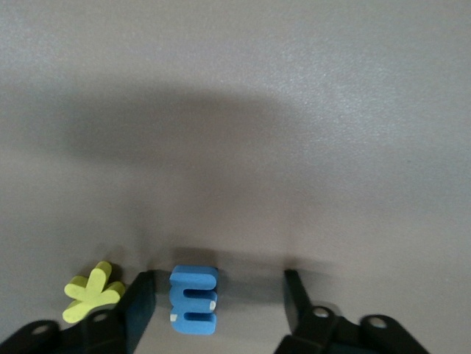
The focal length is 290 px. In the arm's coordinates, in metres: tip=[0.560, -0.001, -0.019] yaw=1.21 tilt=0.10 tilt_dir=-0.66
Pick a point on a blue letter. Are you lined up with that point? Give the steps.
Blue letter: pixel (193, 298)
Where the gripper would land: (218, 282)
Gap right in the image ~ -0.011 m
Gap up in the image ~ 0.001 m
Image right, in the arm's axes = (cos(yaw), sin(yaw)) = (cos(1.21), sin(1.21)) = (0.353, 0.936)
Image up, in the arm's axes = (-sin(yaw), cos(yaw)) = (-0.936, 0.353)
Move = gap right * image right + gap up * image up = -0.011 * (0.353, 0.936) + 0.001 * (-0.936, 0.353) = (-0.005, -0.010) m
Target = tip + move = (0.560, -0.001) + (-0.005, -0.010) = (0.555, -0.011) m
Length of the move = sqrt((-0.005)**2 + (-0.010)**2) = 0.011 m
Lined up (within 0.02 m)? 0.011 < 0.02, so yes
